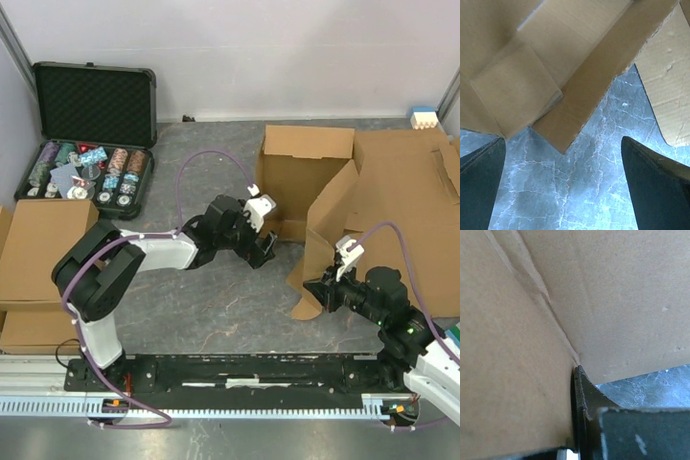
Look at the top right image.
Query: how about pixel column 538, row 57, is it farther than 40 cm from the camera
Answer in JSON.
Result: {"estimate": false}
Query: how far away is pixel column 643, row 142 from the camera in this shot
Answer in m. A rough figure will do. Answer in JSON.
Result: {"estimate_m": 0.19}
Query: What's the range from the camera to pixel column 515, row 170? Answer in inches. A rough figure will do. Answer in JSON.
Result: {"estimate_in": 7}
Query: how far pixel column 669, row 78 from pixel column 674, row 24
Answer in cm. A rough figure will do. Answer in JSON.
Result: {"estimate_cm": 5}
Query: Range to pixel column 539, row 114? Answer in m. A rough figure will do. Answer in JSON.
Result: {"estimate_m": 0.16}
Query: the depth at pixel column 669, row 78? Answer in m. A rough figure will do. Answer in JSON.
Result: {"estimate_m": 0.19}
